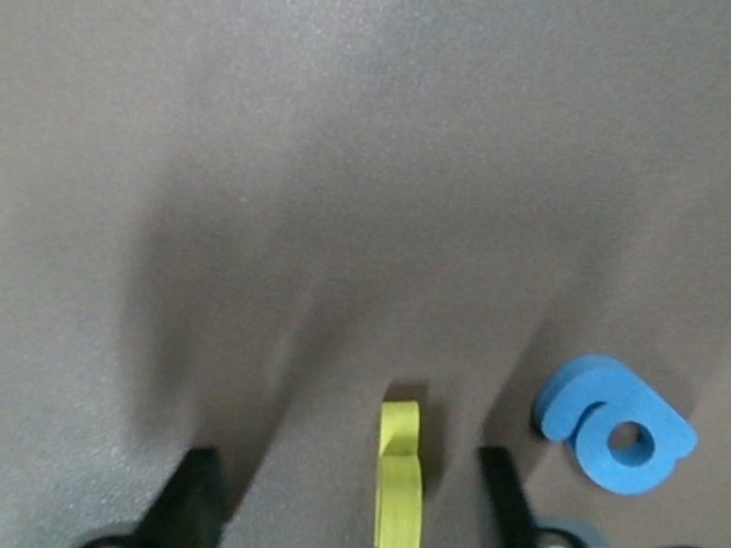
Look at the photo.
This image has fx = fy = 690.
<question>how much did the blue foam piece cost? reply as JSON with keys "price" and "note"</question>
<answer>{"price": null, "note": "can't tell the price from a photo"}</answer>
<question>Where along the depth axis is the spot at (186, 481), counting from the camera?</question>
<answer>14.4 cm</answer>
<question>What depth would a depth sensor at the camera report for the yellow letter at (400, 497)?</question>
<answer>13.9 cm</answer>
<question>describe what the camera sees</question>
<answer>A plain grey-brown surface with soft shadows, a yellow piece between two dark gripper fingers at the bottom, and a blue curled character-shaped piece at the lower right.</answer>
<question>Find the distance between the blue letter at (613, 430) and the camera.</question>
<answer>15.8 cm</answer>
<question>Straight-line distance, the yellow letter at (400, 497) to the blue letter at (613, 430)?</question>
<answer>5.4 cm</answer>
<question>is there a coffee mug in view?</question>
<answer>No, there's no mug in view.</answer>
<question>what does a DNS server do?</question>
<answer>It translates domain names into IP addresses.</answer>
